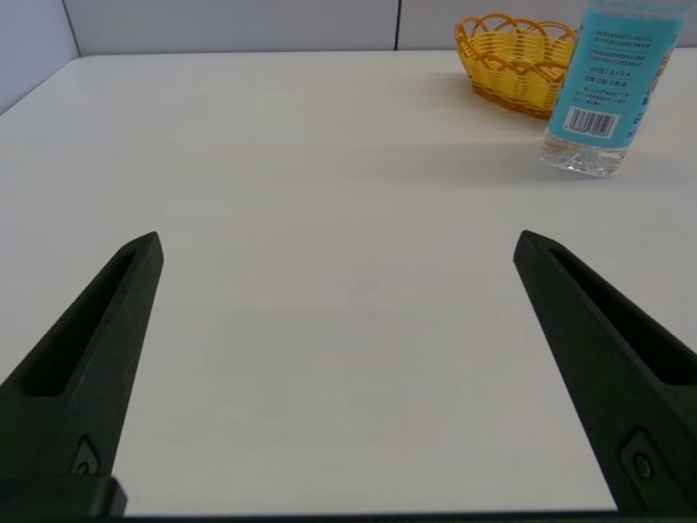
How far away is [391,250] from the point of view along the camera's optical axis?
0.285 m

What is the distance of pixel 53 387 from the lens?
0.074 m

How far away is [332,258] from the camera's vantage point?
0.278 m

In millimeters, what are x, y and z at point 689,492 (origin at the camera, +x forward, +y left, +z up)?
(69, -48, -33)

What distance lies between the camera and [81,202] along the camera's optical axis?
31.4 cm

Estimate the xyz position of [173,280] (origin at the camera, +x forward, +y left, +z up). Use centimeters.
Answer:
(25.8, 9.9, -1.1)

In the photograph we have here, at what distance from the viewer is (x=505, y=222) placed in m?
0.313

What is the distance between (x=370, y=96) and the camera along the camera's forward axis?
47.4 centimetres

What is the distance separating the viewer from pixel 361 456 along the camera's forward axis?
0.606 ft

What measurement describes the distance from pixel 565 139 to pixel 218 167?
25.8 cm

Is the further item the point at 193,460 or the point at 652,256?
the point at 652,256

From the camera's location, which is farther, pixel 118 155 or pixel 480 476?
pixel 118 155

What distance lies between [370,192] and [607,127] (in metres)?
0.167

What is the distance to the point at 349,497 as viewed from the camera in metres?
0.172

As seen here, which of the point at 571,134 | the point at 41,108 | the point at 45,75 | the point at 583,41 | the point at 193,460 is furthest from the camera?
the point at 45,75

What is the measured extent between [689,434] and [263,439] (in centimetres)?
15.2

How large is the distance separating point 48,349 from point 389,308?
0.188 meters

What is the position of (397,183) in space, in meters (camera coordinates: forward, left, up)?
(0.346, -0.035, 0.057)

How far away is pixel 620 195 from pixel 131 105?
433mm

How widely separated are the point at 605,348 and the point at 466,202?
0.823 ft

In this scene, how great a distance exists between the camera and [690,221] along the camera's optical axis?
321mm

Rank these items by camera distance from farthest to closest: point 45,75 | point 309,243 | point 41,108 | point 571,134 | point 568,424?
point 45,75 → point 41,108 → point 571,134 → point 309,243 → point 568,424

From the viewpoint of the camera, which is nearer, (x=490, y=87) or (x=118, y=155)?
(x=118, y=155)
